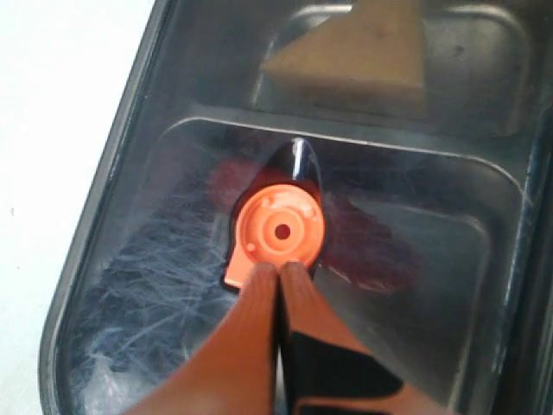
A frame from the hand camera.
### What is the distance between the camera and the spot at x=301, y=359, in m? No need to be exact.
0.07 m

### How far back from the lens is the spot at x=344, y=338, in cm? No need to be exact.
8 cm

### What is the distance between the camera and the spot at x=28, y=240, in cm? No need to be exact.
23 cm

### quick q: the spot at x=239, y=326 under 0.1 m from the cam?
Yes

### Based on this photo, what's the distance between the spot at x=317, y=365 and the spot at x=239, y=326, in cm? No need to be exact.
2 cm

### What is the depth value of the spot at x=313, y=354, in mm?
75 mm

